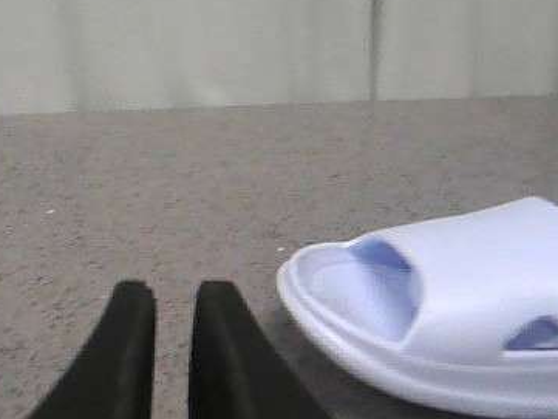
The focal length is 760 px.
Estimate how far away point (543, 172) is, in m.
0.520
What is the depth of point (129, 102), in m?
0.644
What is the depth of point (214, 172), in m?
0.510
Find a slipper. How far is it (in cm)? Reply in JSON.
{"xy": [524, 308], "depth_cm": 26.9}
